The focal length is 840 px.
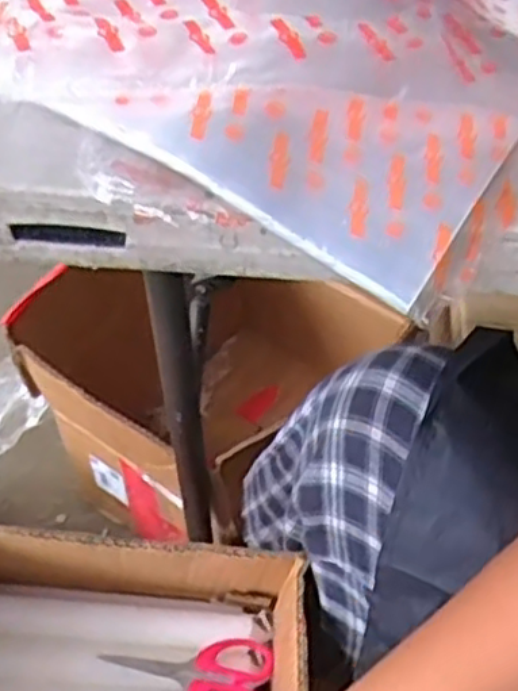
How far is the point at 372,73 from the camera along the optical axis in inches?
16.27

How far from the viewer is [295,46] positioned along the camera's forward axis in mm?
418

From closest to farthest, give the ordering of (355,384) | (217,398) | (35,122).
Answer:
(35,122) < (355,384) < (217,398)

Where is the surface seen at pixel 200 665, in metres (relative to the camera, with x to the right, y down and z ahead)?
(-0.039, 0.221, 0.583)

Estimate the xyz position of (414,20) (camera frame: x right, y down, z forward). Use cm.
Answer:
(8.1, -16.8, 42.9)

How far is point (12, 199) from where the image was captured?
41.3 cm

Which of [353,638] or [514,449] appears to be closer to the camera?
[514,449]

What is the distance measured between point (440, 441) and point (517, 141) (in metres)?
0.163

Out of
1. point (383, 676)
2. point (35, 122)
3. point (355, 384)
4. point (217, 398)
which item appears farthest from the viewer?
point (217, 398)

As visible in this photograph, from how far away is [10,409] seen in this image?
110.2cm

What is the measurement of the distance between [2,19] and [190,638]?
0.415 metres

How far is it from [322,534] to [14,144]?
275mm

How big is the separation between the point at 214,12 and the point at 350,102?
0.288 ft

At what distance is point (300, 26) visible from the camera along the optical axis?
424mm

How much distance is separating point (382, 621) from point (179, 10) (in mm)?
349

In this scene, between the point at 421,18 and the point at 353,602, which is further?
the point at 353,602

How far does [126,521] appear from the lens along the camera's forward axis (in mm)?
1066

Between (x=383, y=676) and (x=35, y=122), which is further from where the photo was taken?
(x=35, y=122)

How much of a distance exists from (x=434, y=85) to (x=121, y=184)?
16.2 centimetres

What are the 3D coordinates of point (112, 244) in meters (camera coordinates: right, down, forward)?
(-0.071, -0.050, 0.425)

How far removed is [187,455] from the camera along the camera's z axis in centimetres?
68.1

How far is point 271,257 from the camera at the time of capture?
0.421m

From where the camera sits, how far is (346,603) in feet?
1.672
